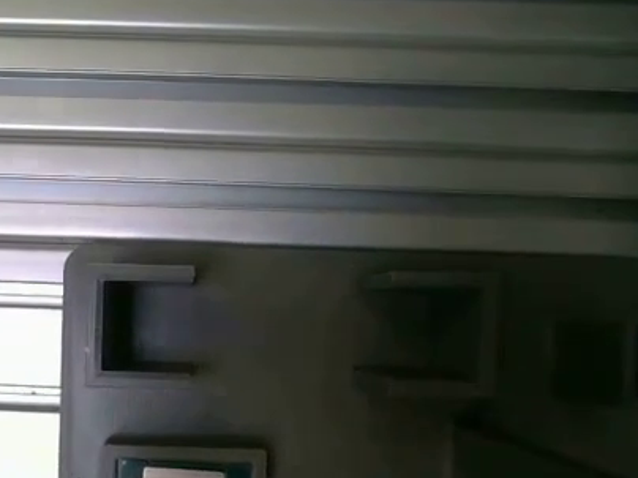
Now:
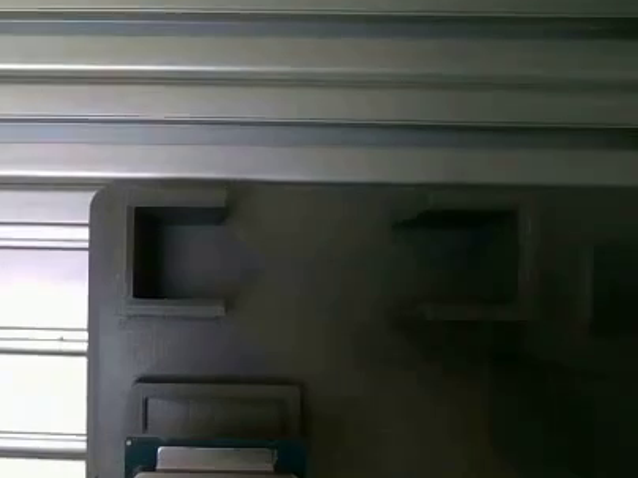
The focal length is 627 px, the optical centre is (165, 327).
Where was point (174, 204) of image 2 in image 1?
[143, 278]
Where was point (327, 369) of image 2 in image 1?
[295, 432]
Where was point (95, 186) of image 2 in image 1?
[69, 246]
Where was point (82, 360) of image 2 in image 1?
[55, 416]
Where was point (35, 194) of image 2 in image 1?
[9, 253]
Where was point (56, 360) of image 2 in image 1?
[28, 415]
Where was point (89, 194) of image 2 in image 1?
[63, 254]
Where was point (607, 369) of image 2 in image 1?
[567, 436]
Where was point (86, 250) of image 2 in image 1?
[59, 307]
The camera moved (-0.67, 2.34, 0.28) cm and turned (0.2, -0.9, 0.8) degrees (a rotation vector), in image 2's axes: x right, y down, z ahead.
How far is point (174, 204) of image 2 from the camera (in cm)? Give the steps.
In image 1: (143, 278)
Lens distortion: small
Without the rotation = (143, 278) rotated by (-0.2, 0.9, -0.8) degrees = (152, 280)
Disparity in y = 280 - 204 = 76 px
Pixels from centre = 280 - 327 = -47 px
Depth = (focal length × move down - pixels from centre × move ahead) / disparity = (627 × 2.34 - (-47) × 0.28) / 76 = (1467.18 - (-13.16)) / 76 = 1480.34 / 76 = 19.5 cm
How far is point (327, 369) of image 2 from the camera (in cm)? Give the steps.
In image 1: (295, 432)
Lens distortion: small
Without the rotation = (295, 432) rotated by (-0.2, 0.9, -0.8) degrees = (307, 433)
Disparity in y = 433 - 369 = 64 px
Pixels from centre = 433 - 327 = 106 px
Depth = (focal length × move down - pixels from centre × move ahead) / disparity = (627 × 2.34 - 106 × 0.28) / 64 = (1467.18 - 29.68) / 64 = 1437.5 / 64 = 22.5 cm
